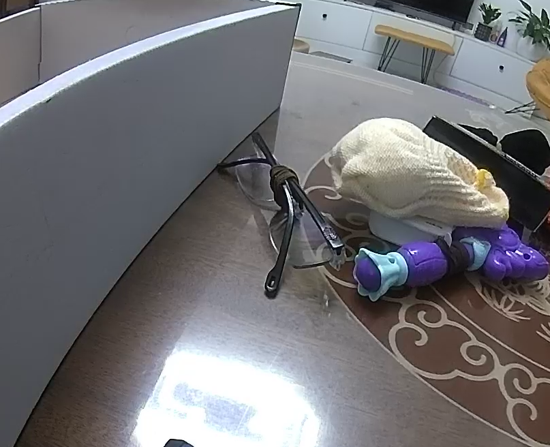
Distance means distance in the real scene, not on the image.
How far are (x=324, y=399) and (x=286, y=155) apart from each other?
0.667ft

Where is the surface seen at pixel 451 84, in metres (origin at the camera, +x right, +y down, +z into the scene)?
(1.092, -0.970, 2.534)

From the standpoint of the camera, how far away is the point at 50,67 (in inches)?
15.81

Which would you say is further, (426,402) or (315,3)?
(315,3)

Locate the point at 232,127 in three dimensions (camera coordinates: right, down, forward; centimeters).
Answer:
(-3.0, -6.5, 28.1)

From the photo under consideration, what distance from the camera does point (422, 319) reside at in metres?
0.185

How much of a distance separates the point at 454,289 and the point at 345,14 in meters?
2.789

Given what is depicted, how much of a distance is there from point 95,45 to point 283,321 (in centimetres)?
36.5

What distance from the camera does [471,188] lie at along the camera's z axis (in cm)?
20.4

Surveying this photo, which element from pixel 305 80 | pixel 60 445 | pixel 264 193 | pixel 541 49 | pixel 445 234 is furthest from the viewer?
pixel 541 49

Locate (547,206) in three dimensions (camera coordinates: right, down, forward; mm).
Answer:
(173, -19, 234)

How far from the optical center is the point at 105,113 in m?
0.142

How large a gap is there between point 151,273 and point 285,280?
6.3cm

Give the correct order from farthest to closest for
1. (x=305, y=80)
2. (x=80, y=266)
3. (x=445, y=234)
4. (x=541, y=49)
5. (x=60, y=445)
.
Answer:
(x=541, y=49) → (x=305, y=80) → (x=445, y=234) → (x=80, y=266) → (x=60, y=445)

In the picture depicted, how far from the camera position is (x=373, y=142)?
0.699 feet

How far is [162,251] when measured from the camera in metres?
0.204

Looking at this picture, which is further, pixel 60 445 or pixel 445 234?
pixel 445 234

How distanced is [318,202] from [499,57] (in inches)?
106.86

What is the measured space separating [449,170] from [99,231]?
0.167 m

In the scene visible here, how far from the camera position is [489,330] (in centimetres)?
18.7

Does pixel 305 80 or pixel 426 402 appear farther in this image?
pixel 305 80

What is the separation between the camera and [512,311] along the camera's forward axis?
0.202m

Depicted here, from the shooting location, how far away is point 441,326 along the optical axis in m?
0.184
